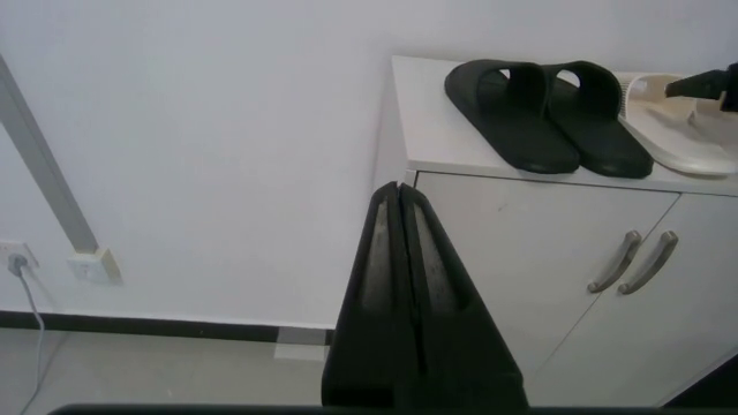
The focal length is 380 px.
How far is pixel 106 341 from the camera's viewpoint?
28.41 inches

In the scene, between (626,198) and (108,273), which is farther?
(108,273)

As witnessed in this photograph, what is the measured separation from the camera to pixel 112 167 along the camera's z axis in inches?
20.14

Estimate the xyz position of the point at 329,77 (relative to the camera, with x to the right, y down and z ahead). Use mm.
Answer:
(-43, -157, 444)

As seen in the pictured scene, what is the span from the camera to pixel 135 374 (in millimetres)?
691

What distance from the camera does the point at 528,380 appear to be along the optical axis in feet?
1.51

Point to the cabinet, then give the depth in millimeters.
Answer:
(531, 248), 303 millimeters

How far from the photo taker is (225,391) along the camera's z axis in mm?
690

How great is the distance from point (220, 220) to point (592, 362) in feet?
1.75

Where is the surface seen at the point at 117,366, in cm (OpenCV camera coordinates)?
(-46.6, 29.3, 69.6)

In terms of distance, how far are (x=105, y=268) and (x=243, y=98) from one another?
1.283 ft

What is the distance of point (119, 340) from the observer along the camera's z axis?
2.382 ft

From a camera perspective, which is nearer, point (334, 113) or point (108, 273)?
point (334, 113)

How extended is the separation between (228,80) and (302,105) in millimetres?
90

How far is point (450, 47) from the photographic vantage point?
43.0cm

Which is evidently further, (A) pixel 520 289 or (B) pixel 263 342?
(B) pixel 263 342

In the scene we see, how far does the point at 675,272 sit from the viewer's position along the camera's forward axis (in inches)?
13.16

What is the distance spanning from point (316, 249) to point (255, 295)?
6.56 inches
